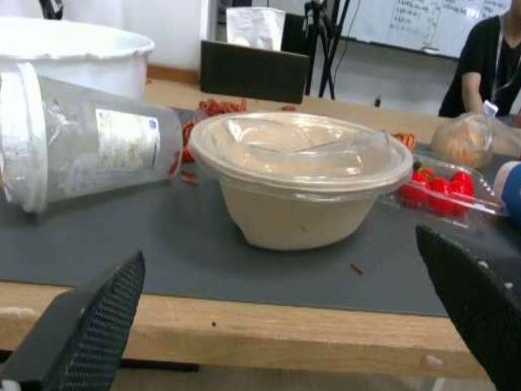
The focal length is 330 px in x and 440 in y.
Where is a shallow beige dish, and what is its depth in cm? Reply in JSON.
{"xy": [302, 188], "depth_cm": 22.2}
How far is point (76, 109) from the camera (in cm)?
26.6
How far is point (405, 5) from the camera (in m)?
2.48
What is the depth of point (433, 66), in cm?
283.9
